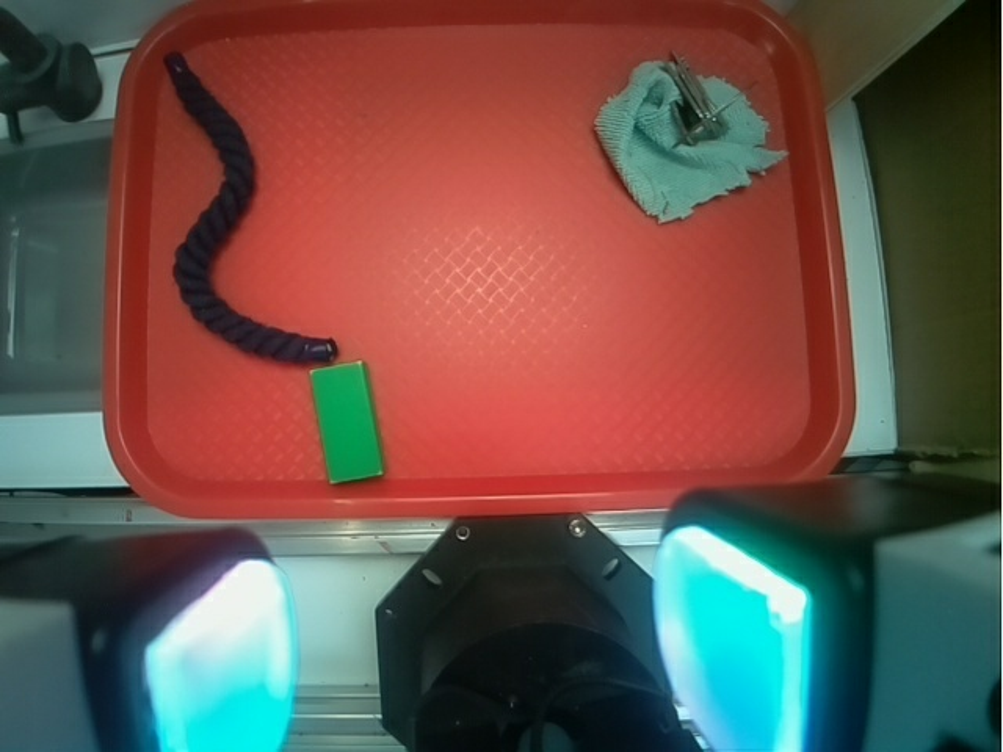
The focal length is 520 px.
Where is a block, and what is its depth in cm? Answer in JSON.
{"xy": [347, 422], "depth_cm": 27.0}
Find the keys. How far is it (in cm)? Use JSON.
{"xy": [691, 105], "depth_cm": 28.1}
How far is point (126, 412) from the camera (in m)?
0.267
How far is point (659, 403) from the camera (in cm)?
28.7
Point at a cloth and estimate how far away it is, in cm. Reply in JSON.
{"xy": [680, 149], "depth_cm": 28.1}
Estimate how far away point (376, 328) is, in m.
0.285
